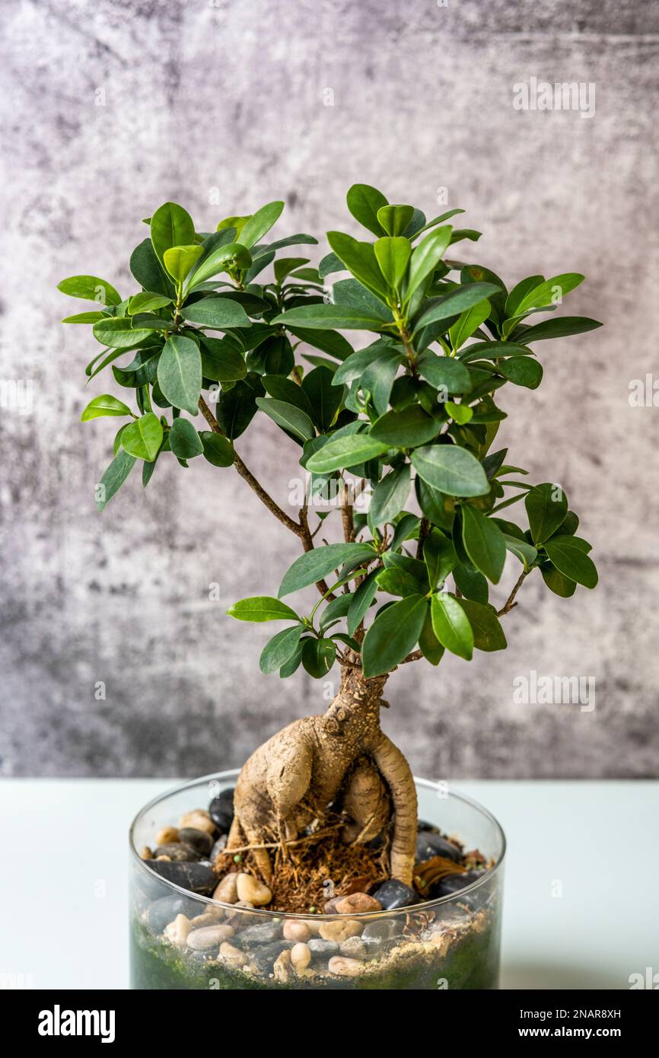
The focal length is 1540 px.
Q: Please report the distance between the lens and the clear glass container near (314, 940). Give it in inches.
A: 29.8 in
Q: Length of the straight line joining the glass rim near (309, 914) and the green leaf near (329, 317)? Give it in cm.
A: 29.7 cm
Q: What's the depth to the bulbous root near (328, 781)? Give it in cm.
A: 86.5 cm
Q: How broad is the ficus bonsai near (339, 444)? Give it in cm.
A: 25.6 cm
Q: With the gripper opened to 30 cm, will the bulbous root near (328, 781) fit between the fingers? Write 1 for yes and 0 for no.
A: 1
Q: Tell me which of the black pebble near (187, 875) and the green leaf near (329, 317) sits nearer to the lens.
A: The green leaf
